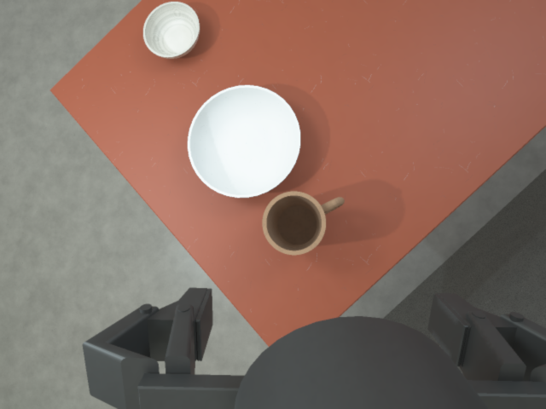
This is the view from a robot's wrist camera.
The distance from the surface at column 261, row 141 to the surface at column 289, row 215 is 11.5 cm.
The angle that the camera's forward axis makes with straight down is 9 degrees.
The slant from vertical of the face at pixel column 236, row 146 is 90 degrees.
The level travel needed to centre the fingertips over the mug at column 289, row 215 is 5.3 cm.
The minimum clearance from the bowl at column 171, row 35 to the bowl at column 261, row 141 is 8.9 cm.
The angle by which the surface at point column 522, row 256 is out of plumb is 0 degrees.
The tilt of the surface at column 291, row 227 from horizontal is 0 degrees.
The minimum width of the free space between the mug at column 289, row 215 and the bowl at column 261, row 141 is 2.2 cm.
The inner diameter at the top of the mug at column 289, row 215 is 6.2 cm.
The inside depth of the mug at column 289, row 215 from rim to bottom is 8.6 cm.
